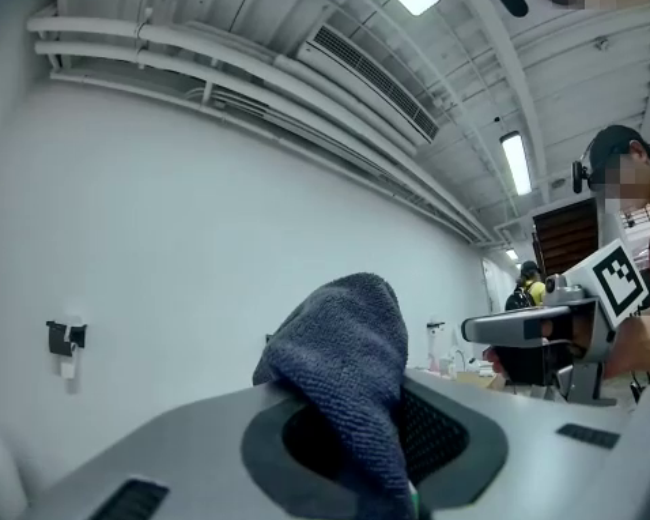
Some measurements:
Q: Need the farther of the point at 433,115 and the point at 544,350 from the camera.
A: point at 433,115
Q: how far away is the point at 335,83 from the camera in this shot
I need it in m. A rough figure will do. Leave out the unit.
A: 1.2
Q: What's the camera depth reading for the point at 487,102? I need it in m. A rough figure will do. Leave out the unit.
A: 1.2
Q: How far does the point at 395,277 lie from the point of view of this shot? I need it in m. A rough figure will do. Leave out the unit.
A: 2.0
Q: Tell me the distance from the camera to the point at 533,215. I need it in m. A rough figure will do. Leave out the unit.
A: 2.5
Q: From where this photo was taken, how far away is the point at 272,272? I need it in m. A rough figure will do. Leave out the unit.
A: 1.3
